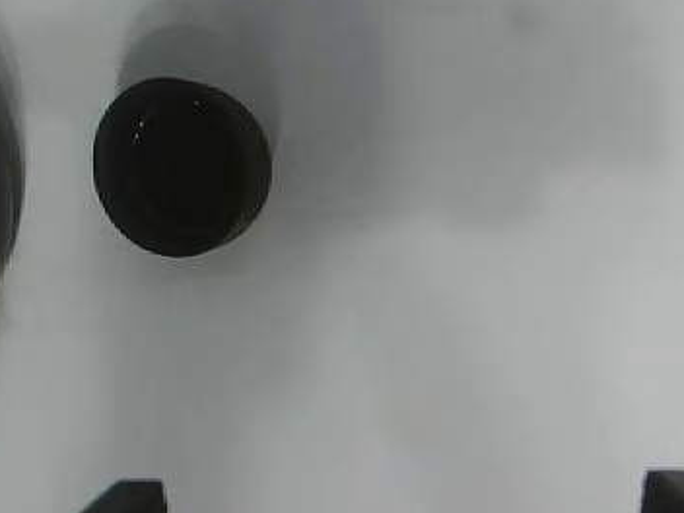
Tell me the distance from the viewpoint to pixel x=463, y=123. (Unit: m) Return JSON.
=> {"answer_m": 0.27}
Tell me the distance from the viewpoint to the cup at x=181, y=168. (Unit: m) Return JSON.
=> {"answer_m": 0.29}
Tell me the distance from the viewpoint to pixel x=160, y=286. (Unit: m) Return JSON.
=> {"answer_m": 0.31}
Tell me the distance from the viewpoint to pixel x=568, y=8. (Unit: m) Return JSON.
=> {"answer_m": 0.26}
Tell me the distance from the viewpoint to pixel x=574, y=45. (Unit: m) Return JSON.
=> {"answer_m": 0.26}
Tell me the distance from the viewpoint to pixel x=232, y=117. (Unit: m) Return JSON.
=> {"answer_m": 0.28}
